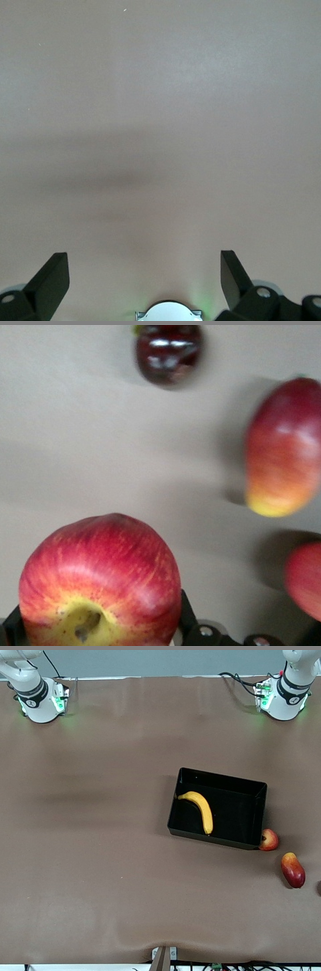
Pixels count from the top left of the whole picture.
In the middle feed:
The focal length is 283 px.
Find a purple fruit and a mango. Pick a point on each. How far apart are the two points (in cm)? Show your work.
Purple fruit: at (169, 351), depth ≈ 23.1 cm
Mango: at (287, 445), depth ≈ 22.5 cm
Offset in the image plane ≈ 12.3 cm
Depth offset = 23.1 - 22.5 = 0.6 cm
Total distance = √(offset in the image plane² + depth offset²) = √(12.3² + 0.6²) = 12.3 cm
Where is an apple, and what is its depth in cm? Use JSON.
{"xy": [100, 594], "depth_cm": 10.4}
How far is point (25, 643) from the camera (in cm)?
12.5
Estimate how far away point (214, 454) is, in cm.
29.1
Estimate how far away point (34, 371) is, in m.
0.299
